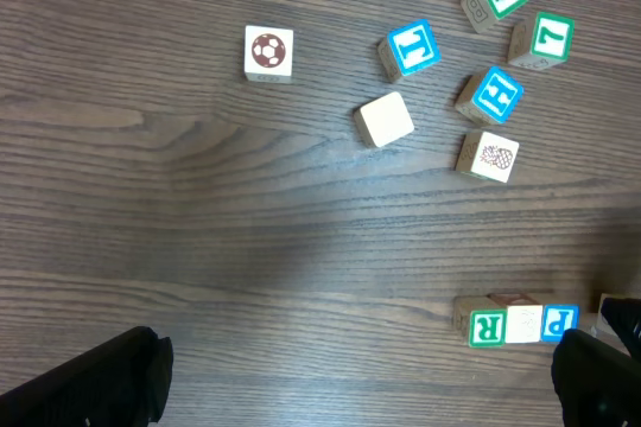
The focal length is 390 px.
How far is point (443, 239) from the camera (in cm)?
31.5
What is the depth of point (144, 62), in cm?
26.7
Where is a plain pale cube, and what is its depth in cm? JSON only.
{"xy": [382, 116], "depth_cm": 26.4}
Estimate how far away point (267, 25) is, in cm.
27.5
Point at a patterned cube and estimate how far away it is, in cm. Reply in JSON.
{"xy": [408, 51], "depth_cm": 26.1}
